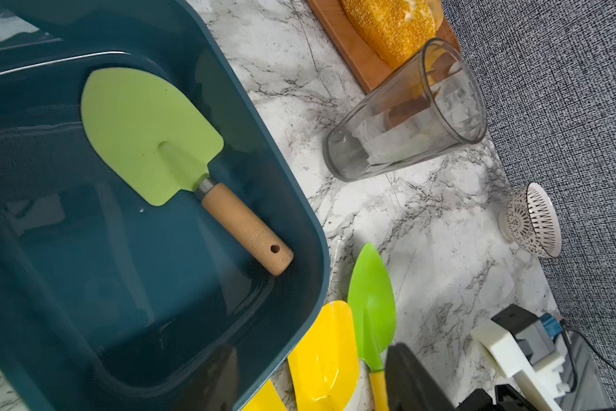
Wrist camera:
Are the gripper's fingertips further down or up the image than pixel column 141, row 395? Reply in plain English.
In the image, the gripper's fingertips appear further up.
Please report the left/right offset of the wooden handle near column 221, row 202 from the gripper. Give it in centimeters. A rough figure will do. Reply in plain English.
Centering the tool tip on the wooden handle near column 221, row 202 calls for a sideways translation of 6 centimeters to the left.
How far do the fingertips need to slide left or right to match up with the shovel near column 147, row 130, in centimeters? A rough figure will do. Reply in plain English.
Compared with the fingertips, the shovel near column 147, row 130 sits off to the side by 12 centimeters to the left.
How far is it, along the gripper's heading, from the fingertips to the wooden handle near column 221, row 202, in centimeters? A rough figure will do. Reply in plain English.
The approach-axis offset between the TCP and the wooden handle near column 221, row 202 is 13 centimeters.
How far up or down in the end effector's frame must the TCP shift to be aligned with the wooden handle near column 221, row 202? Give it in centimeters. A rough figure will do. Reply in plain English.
The up/down move of the end effector in its own frame that lines it up with the wooden handle near column 221, row 202 is 2 centimeters down.
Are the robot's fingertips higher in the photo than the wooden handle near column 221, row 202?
No.
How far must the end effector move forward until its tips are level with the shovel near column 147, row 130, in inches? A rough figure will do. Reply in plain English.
Moving straight along its axis, the tool tip reaches the level of the shovel near column 147, row 130 after 6 inches.
